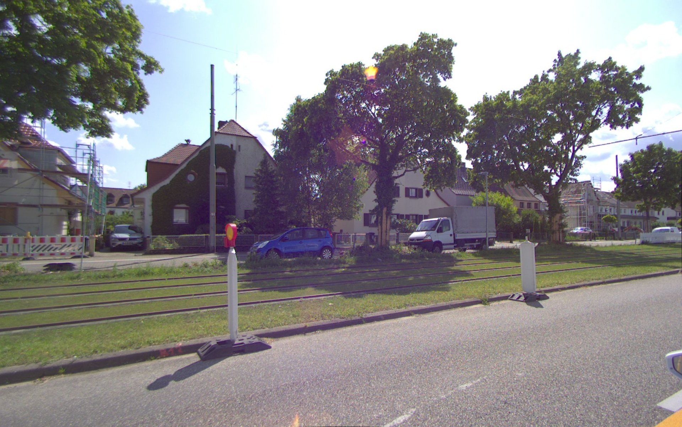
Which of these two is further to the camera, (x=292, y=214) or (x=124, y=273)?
(x=292, y=214)

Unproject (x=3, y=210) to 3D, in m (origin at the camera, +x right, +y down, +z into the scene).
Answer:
(-20.49, -0.35, 21.08)

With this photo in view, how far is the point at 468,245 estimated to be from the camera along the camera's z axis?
75.9 ft

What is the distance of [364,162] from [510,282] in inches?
587

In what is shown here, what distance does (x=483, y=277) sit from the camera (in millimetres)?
10252

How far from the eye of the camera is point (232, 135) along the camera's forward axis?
27890mm

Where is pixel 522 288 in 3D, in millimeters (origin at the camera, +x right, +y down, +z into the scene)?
(3905, 1526, 7649)

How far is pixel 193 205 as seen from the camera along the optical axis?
2492 cm

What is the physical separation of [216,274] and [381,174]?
10102 mm

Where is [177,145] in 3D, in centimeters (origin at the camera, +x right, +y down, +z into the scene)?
(-1384, -563, 2914)

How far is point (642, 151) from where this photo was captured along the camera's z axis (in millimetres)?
34418

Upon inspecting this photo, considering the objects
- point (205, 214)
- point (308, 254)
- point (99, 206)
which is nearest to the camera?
point (308, 254)

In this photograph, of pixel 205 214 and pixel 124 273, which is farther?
pixel 205 214

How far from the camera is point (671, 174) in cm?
3291

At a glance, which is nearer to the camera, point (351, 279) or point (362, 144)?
point (351, 279)

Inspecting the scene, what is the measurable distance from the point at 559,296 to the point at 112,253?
20255 millimetres

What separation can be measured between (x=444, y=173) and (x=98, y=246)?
22.8 m

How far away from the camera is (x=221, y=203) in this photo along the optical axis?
2733cm

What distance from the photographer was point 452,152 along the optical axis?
19.6m

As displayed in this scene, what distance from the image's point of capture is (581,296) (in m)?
7.47

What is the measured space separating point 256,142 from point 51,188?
13760 mm

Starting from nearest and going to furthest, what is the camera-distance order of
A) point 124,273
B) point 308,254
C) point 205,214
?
point 124,273, point 308,254, point 205,214

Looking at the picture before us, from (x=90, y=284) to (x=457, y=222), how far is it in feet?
58.6
